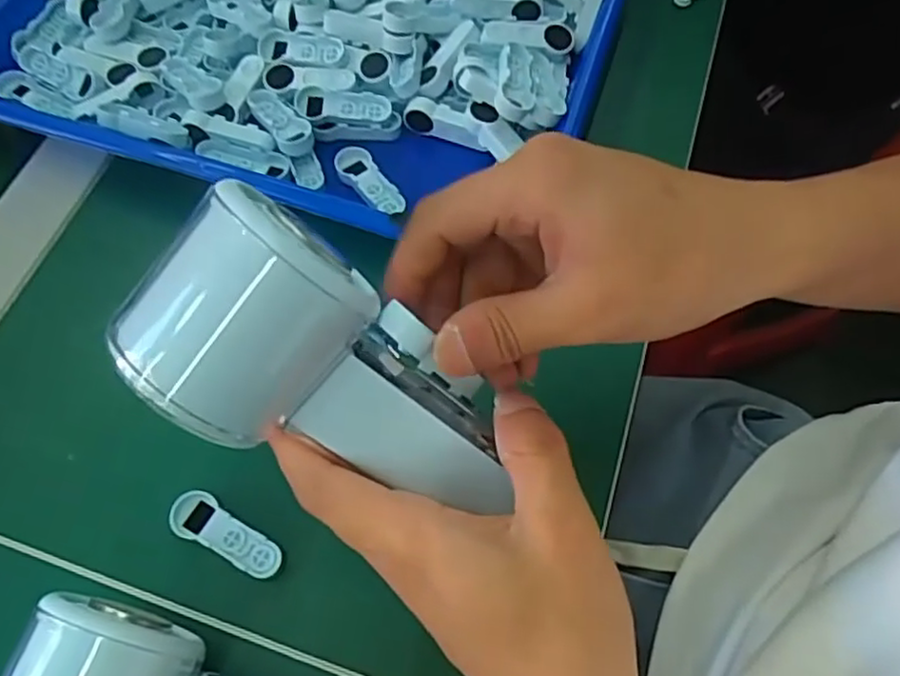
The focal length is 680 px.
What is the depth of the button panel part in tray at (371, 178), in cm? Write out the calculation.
Edge pixels: (341, 148), (394, 214)
Physical span: about 4.4 cm
Span in the image = sqrt((394 - 341)^2 + (214 - 148)^2) = 85 px
Distance from the camera = focal length * physical span / span in the image = 680 * 4.4 / 85 = 35.2 cm
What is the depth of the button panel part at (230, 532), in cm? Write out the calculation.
Edge pixels: (173, 503), (282, 564)
Physical span: about 5.1 cm
Span in the image = sqrt((282 - 173)^2 + (564 - 503)^2) = 125 px
Distance from the camera = focal length * physical span / span in the image = 680 * 5.1 / 125 = 27.7 cm
